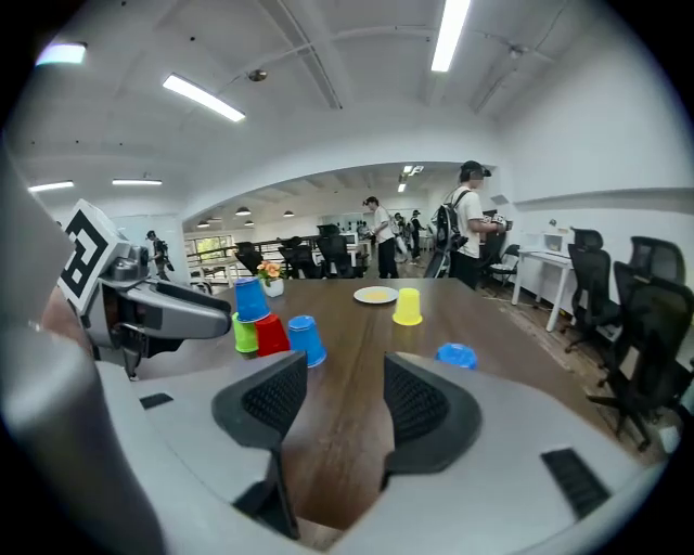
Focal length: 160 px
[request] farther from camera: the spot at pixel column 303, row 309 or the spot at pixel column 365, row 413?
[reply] The spot at pixel column 303, row 309.
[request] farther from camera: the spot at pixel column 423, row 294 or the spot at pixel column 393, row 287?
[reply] The spot at pixel column 393, row 287.
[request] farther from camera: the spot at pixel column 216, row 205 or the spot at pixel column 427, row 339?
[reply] The spot at pixel column 216, row 205.
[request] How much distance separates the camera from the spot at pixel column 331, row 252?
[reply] Roughly 2115mm.
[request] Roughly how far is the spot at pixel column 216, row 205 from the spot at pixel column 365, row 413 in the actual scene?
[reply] Roughly 4850mm.
